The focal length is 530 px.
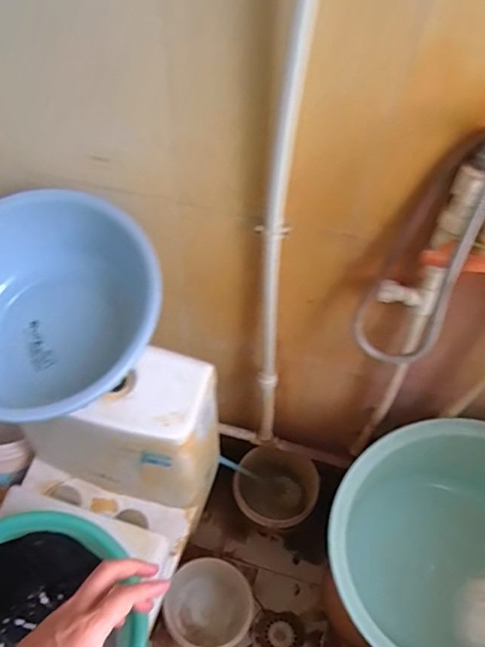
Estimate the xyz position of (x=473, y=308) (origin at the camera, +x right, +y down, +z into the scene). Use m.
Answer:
(0.321, -0.012, 0.801)

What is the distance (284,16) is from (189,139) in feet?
0.654

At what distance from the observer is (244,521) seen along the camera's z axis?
1338 millimetres

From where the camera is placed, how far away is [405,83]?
0.602 metres

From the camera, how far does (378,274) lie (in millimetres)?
768

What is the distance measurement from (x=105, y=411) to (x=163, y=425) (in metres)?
0.097

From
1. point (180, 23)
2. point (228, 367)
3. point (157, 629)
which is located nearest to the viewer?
point (180, 23)

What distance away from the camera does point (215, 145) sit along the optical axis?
73.7cm

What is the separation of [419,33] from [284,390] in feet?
2.329

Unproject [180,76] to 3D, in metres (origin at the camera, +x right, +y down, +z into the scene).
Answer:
(-0.074, -0.263, 0.643)

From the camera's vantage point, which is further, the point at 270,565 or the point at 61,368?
the point at 270,565

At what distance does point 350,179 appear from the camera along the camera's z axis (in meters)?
0.688

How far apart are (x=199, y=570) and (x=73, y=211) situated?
880 mm

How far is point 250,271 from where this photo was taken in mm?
887

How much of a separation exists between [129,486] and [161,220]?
0.492 metres

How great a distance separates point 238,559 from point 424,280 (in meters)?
0.883

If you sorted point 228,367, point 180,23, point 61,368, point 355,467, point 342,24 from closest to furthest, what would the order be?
point 342,24 < point 180,23 < point 61,368 < point 355,467 < point 228,367

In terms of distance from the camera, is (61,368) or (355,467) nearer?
(61,368)

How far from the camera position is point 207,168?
0.759 meters

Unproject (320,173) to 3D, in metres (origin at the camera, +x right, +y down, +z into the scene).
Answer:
(0.086, -0.167, 0.681)

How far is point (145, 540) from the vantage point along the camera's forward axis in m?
0.910

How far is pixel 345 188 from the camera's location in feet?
2.293

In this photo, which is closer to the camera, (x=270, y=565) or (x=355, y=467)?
(x=355, y=467)
